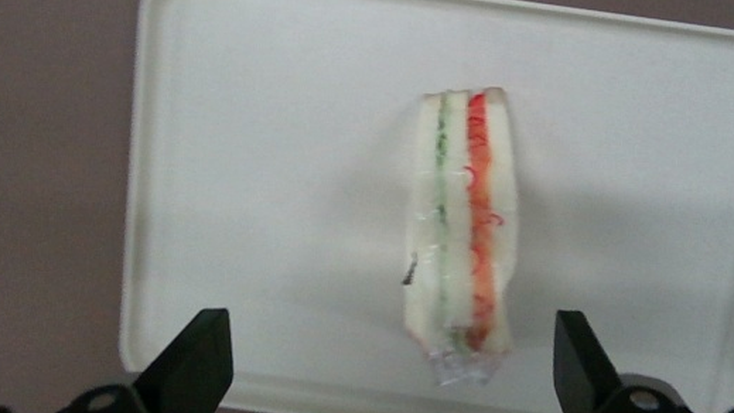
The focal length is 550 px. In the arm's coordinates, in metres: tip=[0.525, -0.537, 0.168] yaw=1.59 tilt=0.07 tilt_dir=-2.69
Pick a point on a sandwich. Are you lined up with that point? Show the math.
Sandwich: at (463, 219)
Spot straight below the gripper: (418, 226)
Offset right in the image ≈ 0.022 m
Offset up in the image ≈ 0.004 m
Image right, in the arm's axes = (cos(yaw), sin(yaw)) = (cos(1.59), sin(1.59)) = (-0.019, 1.000)
Image up, in the arm's axes = (-sin(yaw), cos(yaw)) = (-1.000, -0.019)
Move = offset right × image right + offset up × image up = 0.022 × (-0.019, 1.000) + 0.004 × (-1.000, -0.019) = (-0.004, 0.022) m
New position = tip + move = (0.525, -0.537) + (-0.004, 0.022) = (0.521, -0.515) m
Length of the move = √((-0.004)² + 0.022²) = 0.022 m
Lined up (within 0.02 m)? 0.022 ≥ 0.02, so no
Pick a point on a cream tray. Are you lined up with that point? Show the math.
Cream tray: at (263, 119)
Spot straight below the gripper: (418, 226)
Offset right in the image ≈ -0.093 m
Offset up in the image ≈ 0.050 m
Image right, in the arm's axes = (cos(yaw), sin(yaw)) = (cos(1.59), sin(1.59)) = (-0.019, 1.000)
Image up, in the arm's axes = (-sin(yaw), cos(yaw)) = (-1.000, -0.019)
Move = offset right × image right + offset up × image up = -0.093 × (-0.019, 1.000) + 0.050 × (-1.000, -0.019) = (-0.048, -0.094) m
New position = tip + move = (0.525, -0.537) + (-0.048, -0.094) = (0.477, -0.631) m
Length of the move = √((-0.048)² + (-0.094)²) = 0.106 m
Lined up (within 0.02 m)? 0.106 ≥ 0.02, so no
